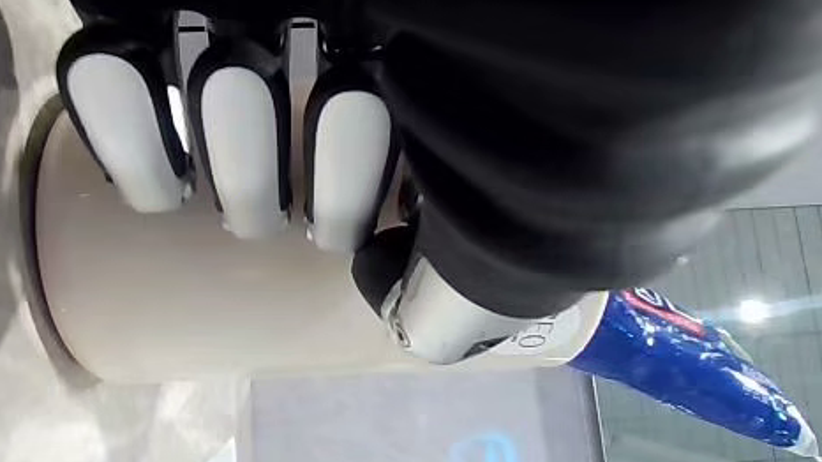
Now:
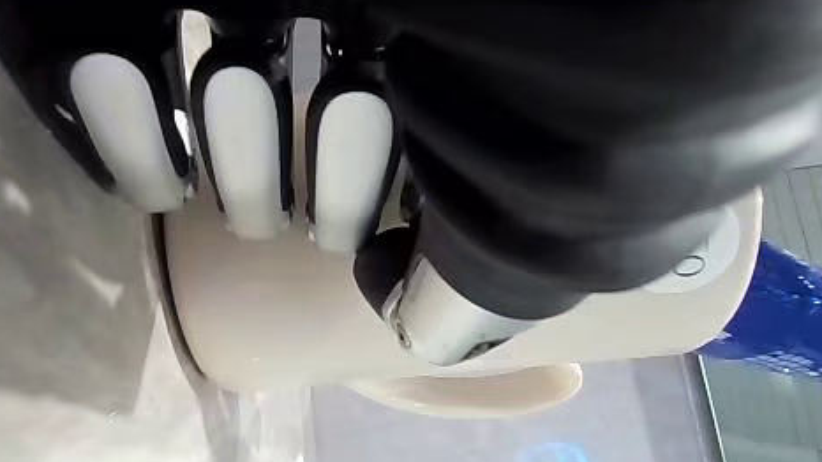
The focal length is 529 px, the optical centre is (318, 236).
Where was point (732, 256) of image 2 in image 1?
hidden
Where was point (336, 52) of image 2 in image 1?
on the gripper
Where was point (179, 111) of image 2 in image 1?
on the gripper
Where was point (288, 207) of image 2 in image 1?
on the gripper
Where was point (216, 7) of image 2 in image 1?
on the gripper
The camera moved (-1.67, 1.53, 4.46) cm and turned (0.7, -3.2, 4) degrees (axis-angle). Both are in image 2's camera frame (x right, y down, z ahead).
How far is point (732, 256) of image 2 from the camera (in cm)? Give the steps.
Same point in image 1: hidden, so can't triangulate
Depth by eye ~ 11.7 cm
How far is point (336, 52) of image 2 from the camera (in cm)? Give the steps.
Same point in image 1: it moves with the camera, so can't triangulate
Depth by eye ~ 8.4 cm
